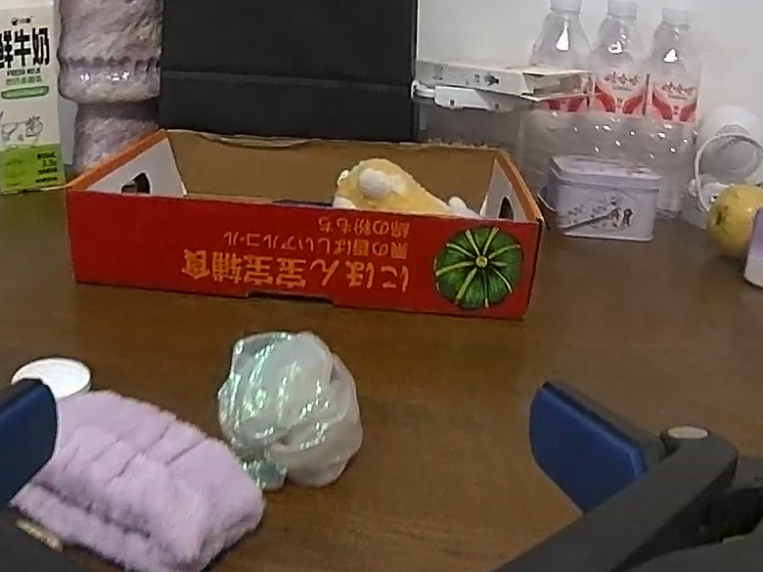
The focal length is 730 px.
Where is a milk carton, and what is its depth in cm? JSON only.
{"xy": [24, 76], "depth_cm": 72.3}
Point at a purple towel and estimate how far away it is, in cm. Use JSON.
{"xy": [133, 486], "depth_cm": 24.4}
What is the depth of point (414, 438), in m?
0.352
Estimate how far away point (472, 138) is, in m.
0.707
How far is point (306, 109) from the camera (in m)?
0.711
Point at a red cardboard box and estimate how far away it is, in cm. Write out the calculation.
Location: (193, 212)
Edges: (68, 198), (539, 237)
Apparent span = sqrt((539 - 68)^2 + (237 - 198)^2) = 473 px
Actual span: about 32.6 cm
Depth = focal length * actual span / apparent span = 730 * 32.6 / 473 = 50.3 cm
